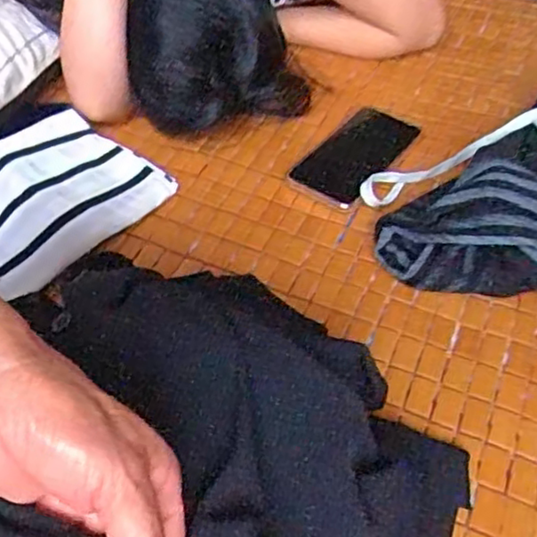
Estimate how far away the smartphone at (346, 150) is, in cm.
70.3
